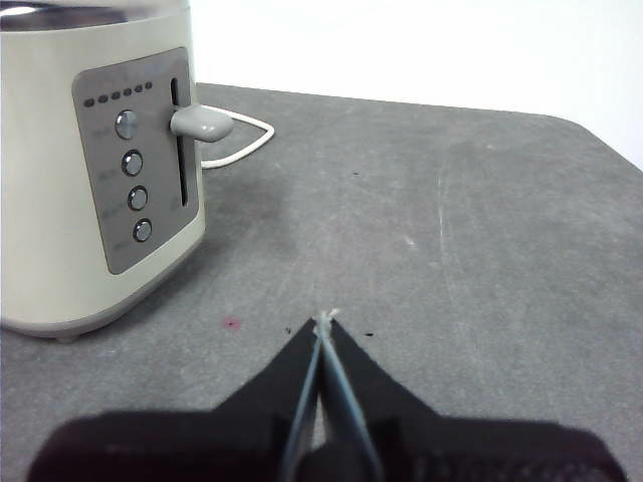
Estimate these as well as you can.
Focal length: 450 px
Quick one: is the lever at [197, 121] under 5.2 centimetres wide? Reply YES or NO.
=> YES
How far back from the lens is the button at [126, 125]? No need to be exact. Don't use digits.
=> twenty-three centimetres
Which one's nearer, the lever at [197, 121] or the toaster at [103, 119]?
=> the toaster
